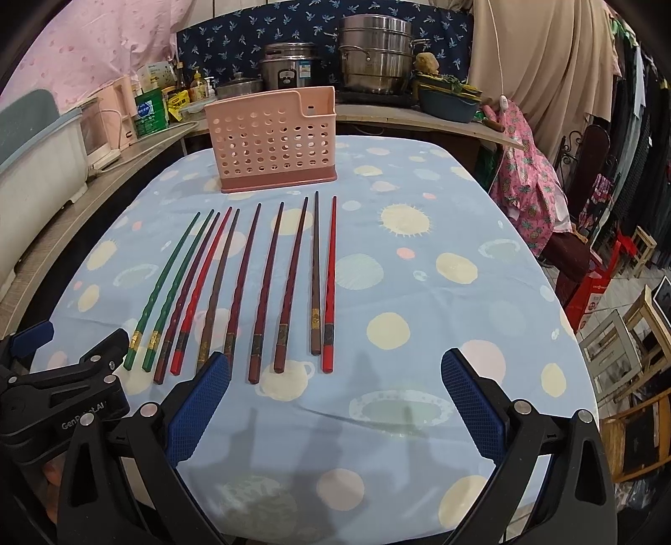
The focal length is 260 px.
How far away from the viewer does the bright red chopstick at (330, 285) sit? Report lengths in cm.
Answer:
23.6 cm
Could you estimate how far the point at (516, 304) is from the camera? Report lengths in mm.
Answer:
218 mm
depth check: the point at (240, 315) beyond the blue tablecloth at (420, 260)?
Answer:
no
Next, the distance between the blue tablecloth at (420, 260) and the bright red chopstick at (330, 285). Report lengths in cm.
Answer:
9.8 cm
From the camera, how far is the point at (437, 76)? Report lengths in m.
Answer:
0.733 m
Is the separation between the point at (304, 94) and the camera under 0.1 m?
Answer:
no
